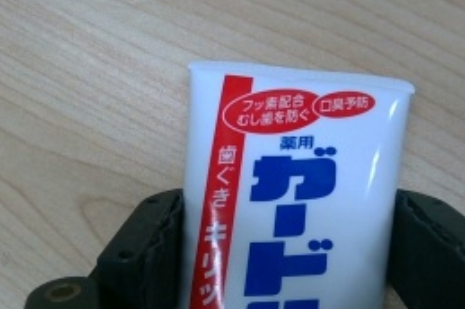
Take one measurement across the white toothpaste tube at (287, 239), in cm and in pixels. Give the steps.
True size ≈ 4.4 cm
Edge pixels: (185, 233), (388, 246)
Apparent size = √((388 - 185)² + (246 - 233)²) = 203 px
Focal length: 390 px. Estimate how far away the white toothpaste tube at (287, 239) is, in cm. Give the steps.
Distance from the camera = focal length · true size / apparent size = 390 · 4.4 / 203 = 8.5 cm
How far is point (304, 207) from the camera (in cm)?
8.1
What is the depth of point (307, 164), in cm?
8.4
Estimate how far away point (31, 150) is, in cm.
11.5
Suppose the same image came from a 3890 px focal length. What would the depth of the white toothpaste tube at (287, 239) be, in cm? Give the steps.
Distance from the camera = focal length · true size / apparent size = 3890 · 4.4 / 203 = 84.3 cm
